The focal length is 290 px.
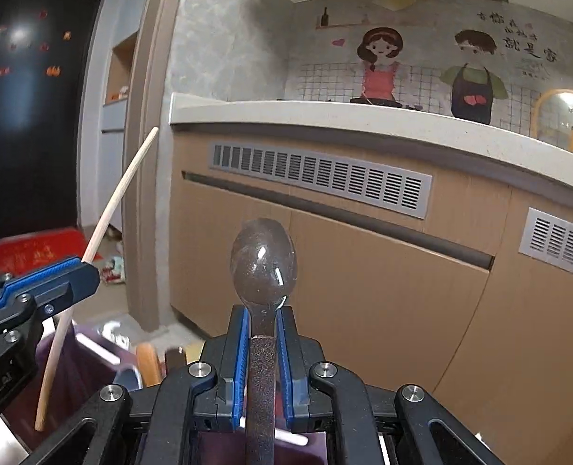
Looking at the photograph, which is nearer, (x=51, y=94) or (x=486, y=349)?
(x=486, y=349)

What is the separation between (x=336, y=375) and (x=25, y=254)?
213.7cm

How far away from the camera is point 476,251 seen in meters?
0.44

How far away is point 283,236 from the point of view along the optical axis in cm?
15.0

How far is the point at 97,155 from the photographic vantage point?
1805 mm

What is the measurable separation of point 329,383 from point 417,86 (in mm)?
1163

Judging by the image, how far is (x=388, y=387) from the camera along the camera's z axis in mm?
571

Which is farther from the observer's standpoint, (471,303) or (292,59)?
(292,59)

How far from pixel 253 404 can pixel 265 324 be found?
3.7 cm

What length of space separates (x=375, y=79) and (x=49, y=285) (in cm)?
123.2

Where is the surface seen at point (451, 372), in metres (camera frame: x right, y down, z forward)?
(0.350, 0.286, 0.478)

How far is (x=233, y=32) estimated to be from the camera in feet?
3.08

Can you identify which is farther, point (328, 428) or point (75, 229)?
point (75, 229)

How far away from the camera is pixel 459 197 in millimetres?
445

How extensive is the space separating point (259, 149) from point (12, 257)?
1817mm

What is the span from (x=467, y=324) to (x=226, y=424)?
0.55 metres

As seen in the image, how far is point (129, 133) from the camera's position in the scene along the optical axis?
0.85 meters

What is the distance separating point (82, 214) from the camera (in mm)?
1862

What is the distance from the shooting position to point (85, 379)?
145mm

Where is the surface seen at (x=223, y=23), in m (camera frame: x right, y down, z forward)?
(-0.222, -0.812, 0.886)

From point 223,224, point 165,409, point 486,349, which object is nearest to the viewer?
point 165,409

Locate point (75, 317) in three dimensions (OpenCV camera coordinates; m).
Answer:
(-0.912, 0.373, 0.976)

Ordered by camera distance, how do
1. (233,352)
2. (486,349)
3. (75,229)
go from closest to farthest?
(233,352) < (486,349) < (75,229)
